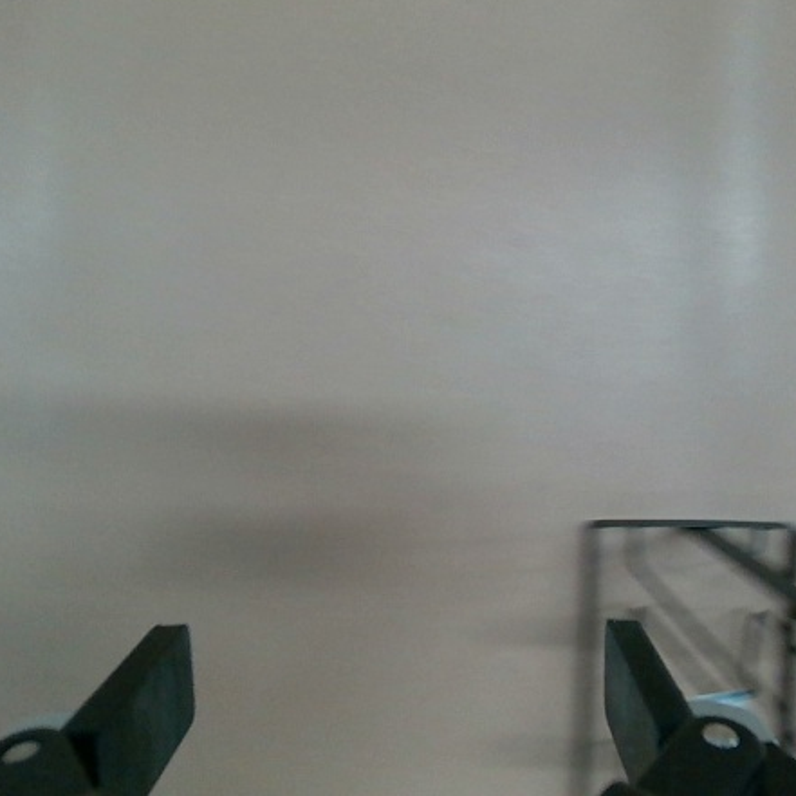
Test item: indicate whether the holder at (x=730, y=623) is located left or right of the gripper.
Confirmed: right.
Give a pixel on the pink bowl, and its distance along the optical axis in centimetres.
I can't find the pink bowl in this picture.
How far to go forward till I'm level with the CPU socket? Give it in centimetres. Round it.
I can't find the CPU socket in this picture.
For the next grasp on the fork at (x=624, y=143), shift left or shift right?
I don't see the fork anywhere in the frame.
